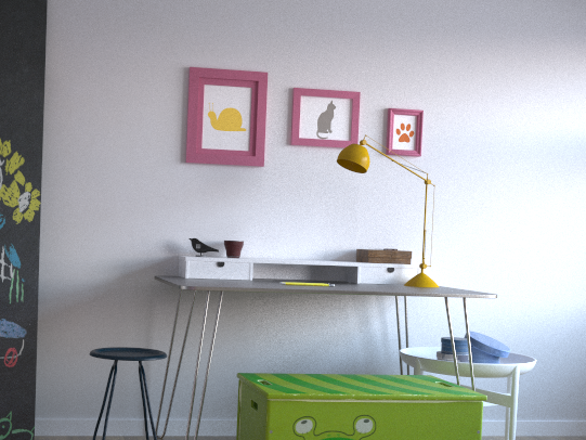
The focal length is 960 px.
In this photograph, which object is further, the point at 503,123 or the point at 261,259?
the point at 503,123

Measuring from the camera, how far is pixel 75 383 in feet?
14.2

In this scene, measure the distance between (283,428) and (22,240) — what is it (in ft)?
5.11

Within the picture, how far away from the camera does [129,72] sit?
14.4ft

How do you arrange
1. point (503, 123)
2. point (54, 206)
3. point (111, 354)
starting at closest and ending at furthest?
point (111, 354)
point (54, 206)
point (503, 123)

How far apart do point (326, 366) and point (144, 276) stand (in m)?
0.99

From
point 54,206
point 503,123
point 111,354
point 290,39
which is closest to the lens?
point 111,354

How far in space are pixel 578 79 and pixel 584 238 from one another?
2.62 feet

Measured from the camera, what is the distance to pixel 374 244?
15.5ft

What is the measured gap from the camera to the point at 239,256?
4.45 m

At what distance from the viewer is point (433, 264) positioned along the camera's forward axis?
15.8ft

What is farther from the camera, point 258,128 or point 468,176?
point 468,176

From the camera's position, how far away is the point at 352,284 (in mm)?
4365

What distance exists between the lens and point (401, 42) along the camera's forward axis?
476 cm

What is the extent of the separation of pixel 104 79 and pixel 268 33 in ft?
2.64

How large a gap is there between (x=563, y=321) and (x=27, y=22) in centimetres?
300

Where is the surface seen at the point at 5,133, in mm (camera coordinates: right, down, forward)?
(-1261, -381, 4148)

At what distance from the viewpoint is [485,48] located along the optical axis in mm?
4876

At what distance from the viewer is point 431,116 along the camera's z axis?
4.80 meters

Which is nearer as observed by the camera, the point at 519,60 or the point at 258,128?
the point at 258,128

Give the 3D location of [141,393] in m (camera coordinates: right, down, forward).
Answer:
(-0.71, 0.81, 4.40)

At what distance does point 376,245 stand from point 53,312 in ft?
5.19

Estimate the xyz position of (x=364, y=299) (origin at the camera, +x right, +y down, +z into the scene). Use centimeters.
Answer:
(34, 39, 470)
